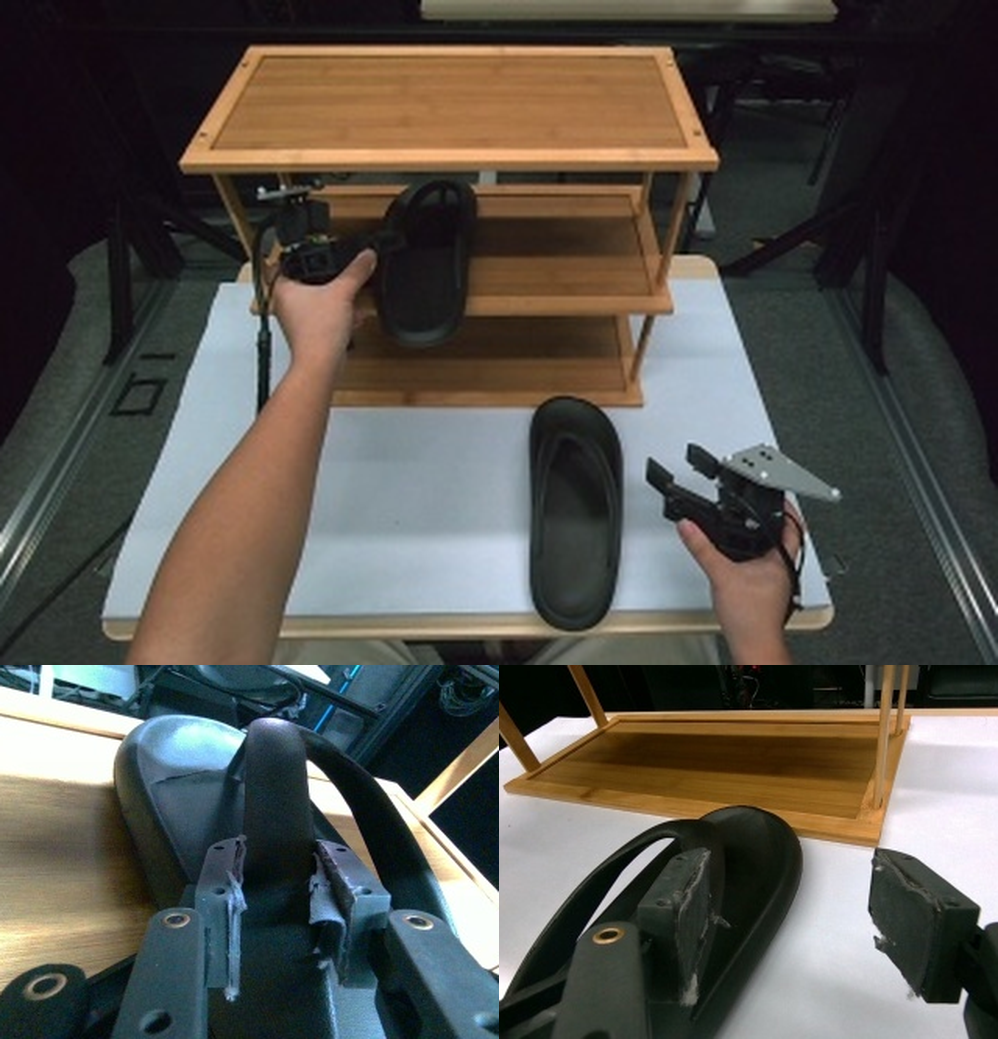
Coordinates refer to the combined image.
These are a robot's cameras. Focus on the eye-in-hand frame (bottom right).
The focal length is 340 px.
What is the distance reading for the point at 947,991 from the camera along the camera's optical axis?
7.4 centimetres

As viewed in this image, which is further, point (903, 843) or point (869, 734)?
point (869, 734)

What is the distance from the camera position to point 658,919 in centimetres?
7.2

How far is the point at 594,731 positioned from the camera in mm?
544

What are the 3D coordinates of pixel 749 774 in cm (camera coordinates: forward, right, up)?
(36.1, 0.1, 8.2)

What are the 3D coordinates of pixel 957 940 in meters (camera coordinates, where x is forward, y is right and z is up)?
(0.070, 0.045, -0.019)

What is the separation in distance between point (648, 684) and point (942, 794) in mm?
1516

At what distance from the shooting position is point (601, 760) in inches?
18.09

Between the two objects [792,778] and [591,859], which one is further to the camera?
[792,778]

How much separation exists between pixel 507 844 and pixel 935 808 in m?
0.411

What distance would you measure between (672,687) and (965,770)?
1.448 meters

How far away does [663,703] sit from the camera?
1539 mm

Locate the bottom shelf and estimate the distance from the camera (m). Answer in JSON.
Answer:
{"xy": [743, 762], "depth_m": 0.385}

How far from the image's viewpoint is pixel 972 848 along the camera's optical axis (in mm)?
236

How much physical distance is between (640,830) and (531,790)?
0.194m

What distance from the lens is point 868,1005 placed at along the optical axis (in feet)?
0.568

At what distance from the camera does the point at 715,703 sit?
152.2cm

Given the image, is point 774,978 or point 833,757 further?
point 833,757
